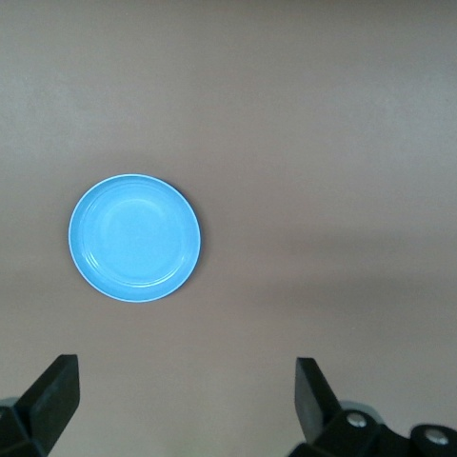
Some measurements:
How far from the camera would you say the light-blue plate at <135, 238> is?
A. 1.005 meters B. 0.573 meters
B

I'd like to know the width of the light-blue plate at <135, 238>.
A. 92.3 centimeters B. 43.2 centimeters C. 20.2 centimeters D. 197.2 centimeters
C

